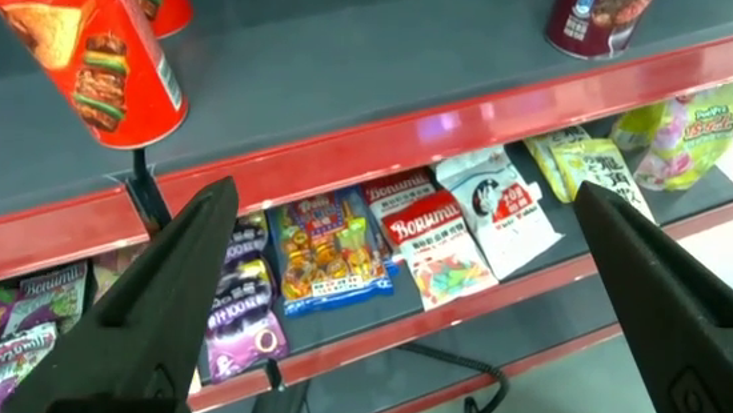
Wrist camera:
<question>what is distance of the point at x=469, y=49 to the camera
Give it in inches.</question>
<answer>About 13.9 inches.</answer>
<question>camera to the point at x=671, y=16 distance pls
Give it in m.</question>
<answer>About 0.371 metres.</answer>
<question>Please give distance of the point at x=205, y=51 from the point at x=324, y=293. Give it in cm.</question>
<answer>About 38.4 centimetres.</answer>
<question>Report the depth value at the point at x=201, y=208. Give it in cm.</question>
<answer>About 11.0 centimetres.</answer>
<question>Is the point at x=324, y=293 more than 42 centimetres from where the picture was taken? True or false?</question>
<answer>True.</answer>
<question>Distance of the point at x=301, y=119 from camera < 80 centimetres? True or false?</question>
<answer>True.</answer>
